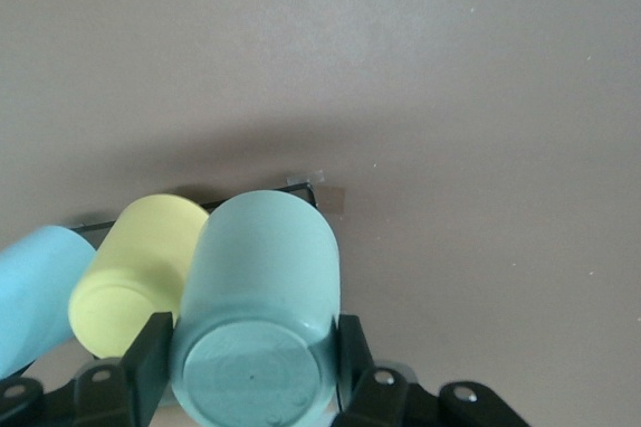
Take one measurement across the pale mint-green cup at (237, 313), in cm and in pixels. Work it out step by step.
Physical size ≈ 5.4 cm
Edge pixels: (180, 311), (337, 319)
Size in the image = sqrt((337 - 180)^2 + (319 - 311)^2) = 157 px
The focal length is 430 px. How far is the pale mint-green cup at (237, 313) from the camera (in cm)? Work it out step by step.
Distance from the camera = focal length * physical size / size in the image = 430 * 5.4 / 157 = 14.8 cm
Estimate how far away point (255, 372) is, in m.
0.14
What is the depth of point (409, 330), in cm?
38.9
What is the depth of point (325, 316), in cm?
14.5
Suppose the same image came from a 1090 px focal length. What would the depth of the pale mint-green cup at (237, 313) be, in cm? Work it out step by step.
Distance from the camera = focal length * physical size / size in the image = 1090 * 5.4 / 157 = 37.5 cm
